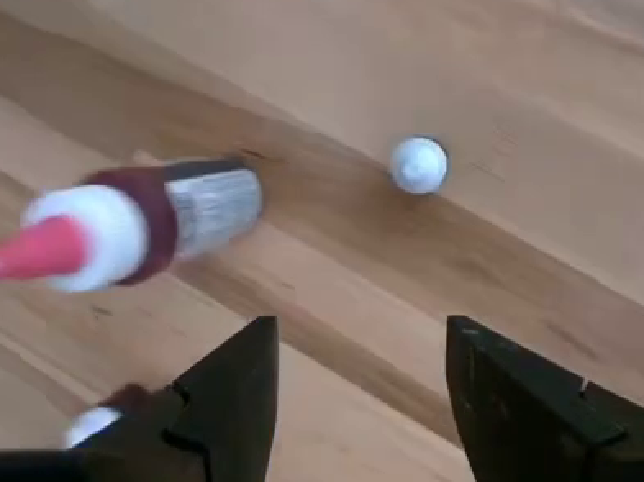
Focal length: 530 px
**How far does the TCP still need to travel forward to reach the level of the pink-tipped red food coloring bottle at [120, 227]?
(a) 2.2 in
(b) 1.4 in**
b

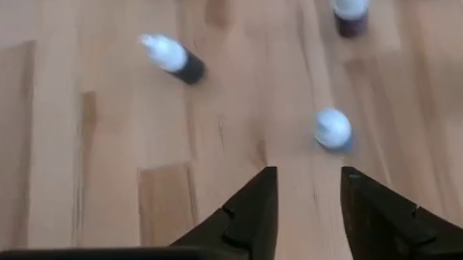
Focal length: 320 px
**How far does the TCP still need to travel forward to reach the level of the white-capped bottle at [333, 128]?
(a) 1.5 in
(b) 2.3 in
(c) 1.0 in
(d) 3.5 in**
a

